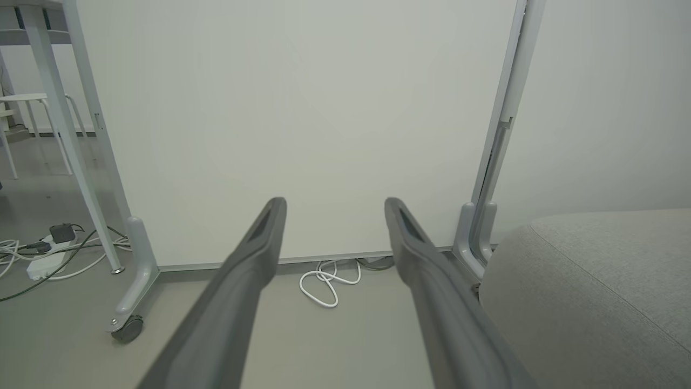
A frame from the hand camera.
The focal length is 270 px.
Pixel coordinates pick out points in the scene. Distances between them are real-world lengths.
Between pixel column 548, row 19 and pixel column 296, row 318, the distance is 39.2 inches.
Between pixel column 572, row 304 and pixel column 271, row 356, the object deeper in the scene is pixel column 271, row 356.
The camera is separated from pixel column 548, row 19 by 24.5 inches.
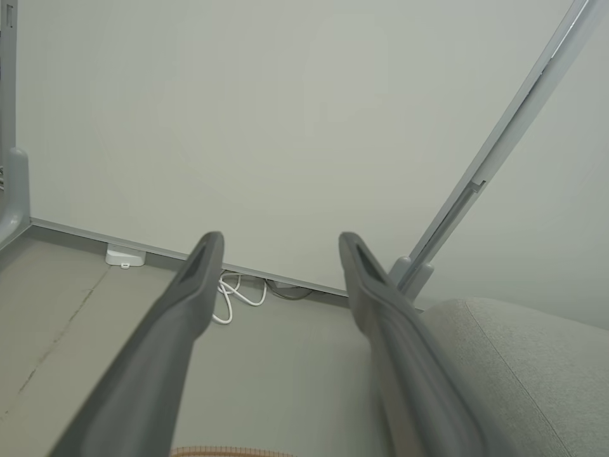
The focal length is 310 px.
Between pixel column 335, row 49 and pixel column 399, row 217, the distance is 16.6 inches.
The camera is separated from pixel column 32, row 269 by 26.0 inches.
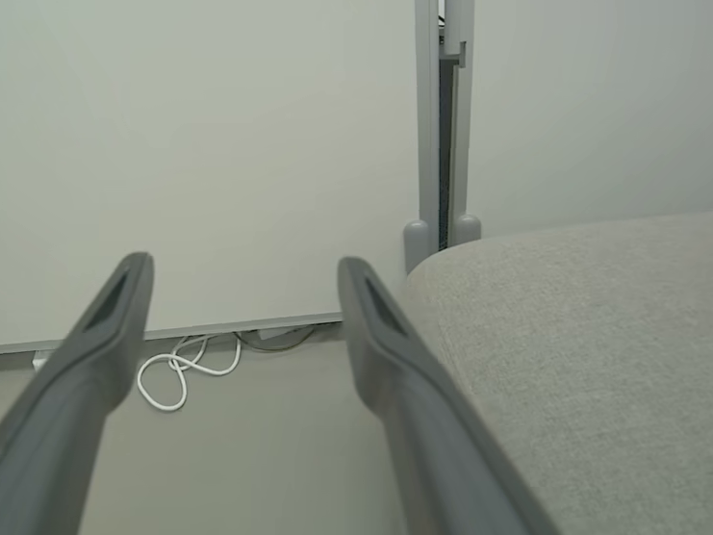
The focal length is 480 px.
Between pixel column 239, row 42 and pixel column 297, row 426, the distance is 22.7 inches.
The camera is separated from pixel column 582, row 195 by 31.4 inches.
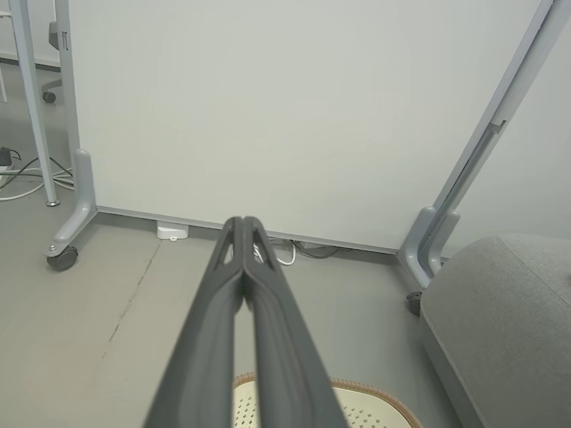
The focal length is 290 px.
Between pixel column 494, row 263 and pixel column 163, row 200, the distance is 29.8 inches.
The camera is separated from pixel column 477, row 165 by 31.5 inches.
